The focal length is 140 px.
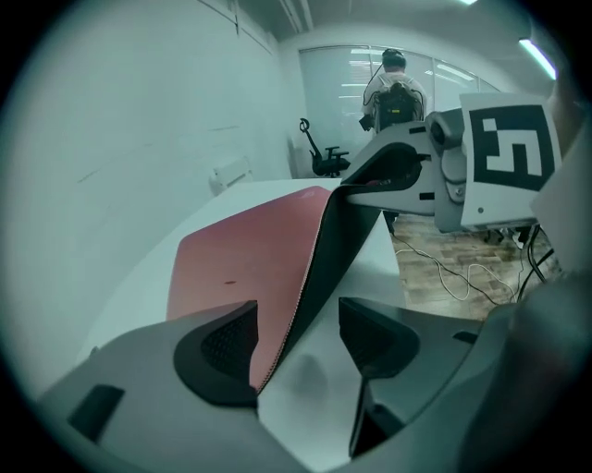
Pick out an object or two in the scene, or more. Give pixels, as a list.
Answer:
- person (397, 87)

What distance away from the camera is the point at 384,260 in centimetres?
18.0

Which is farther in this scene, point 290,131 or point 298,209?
point 290,131

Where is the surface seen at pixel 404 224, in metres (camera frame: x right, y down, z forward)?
(1.242, -0.114, 1.393)

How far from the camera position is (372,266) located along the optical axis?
0.18 meters

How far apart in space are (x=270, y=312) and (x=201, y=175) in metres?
0.77

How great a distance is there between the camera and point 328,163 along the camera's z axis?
72.82 inches

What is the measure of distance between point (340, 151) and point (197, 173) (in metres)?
2.29

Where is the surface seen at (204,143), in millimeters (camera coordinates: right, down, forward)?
(-504, -495, 592)

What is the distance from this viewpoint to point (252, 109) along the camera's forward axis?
938 millimetres

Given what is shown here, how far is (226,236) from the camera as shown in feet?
0.94

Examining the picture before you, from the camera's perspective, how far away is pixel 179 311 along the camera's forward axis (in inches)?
6.17

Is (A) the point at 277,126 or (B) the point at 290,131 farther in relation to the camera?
(B) the point at 290,131

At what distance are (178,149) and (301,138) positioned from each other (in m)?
2.15

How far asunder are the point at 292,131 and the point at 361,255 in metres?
2.48

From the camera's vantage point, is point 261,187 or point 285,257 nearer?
point 285,257

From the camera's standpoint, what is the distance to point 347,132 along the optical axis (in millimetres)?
1930

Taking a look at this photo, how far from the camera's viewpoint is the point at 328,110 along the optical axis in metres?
1.76
